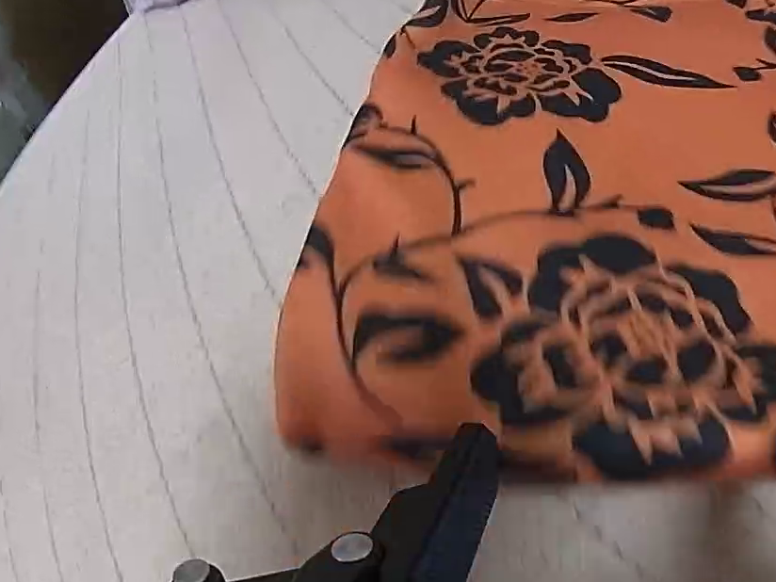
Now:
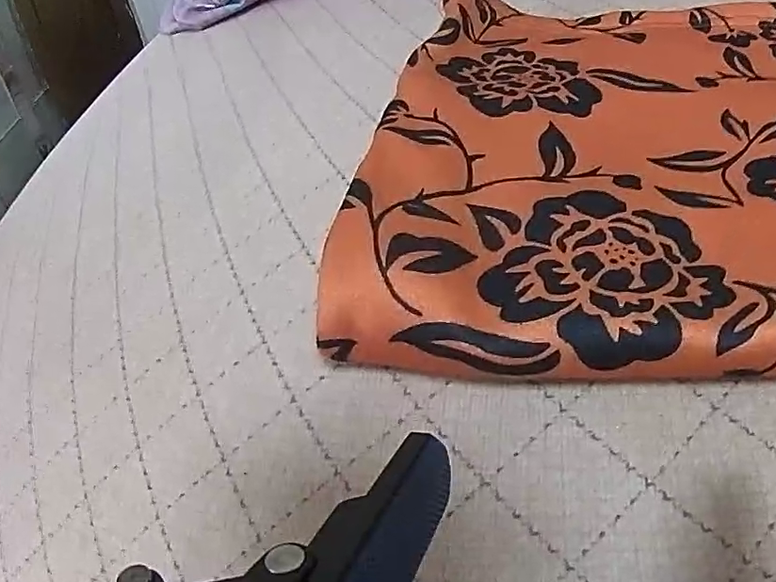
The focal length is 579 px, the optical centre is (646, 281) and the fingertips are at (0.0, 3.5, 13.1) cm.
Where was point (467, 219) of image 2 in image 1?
[455, 278]
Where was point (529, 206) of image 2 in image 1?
[533, 256]
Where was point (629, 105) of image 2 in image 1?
[654, 107]
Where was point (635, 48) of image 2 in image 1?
[658, 27]
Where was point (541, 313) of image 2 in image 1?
[551, 421]
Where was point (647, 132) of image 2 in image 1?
[677, 145]
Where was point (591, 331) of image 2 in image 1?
[617, 449]
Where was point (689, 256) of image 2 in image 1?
[737, 330]
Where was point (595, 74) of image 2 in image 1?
[612, 63]
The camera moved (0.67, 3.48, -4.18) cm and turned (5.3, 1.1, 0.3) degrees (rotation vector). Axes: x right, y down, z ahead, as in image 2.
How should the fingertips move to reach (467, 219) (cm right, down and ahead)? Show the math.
Same point in image 1: (455, 278)
Lens distortion: small
Without the rotation = (455, 278) rotated by (-5.3, -1.1, -0.3) degrees = (442, 333)
Shift in y = 333 - 219 = 114 px
Pixels from centre = 333 - 281 = 52 px
Depth = (focal length * move down - pixels from centre * move ahead) / shift = (579 * 3.48 - 52 * (-4.18)) / 114 = (2014.92 - (-217.36)) / 114 = 2232.28 / 114 = 19.6 cm
Right of the camera ~ -6.3 cm
Down from the camera ~ -2.2 cm
Offset = (right, down, depth) - fingertips = (-6.3, -2.2, 19.6) - (0.0, 3.5, 13.1) = (-6.3, -5.7, 6.5) cm
Between the fingers? no
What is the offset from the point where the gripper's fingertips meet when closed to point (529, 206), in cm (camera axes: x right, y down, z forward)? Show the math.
Same point in image 1: (533, 256)
Lens distortion: small
Without the rotation = (533, 256) rotated by (-5.3, -1.1, -0.3) degrees = (521, 310)
Shift in y = 310 - 206 = 104 px
Pixels from centre = 310 - 281 = 29 px
Depth = (focal length * move down - pixels from centre * move ahead) / shift = (579 * 3.48 - 29 * (-4.18)) / 104 = (2014.92 - (-121.22)) / 104 = 2136.14 / 104 = 20.5 cm
Right of the camera = (x - centre x) * depth / focal length = (529 - 646) * 20.5 / 579 = -4.1 cm
Down from the camera = (y - centre y) * depth / focal length = (206 - 281) * 20.5 / 579 = -2.7 cm
Offset = (right, down, depth) - fingertips = (-4.1, -2.7, 20.5) - (0.0, 3.5, 13.1) = (-4.1, -6.2, 7.4) cm
Between the fingers? no
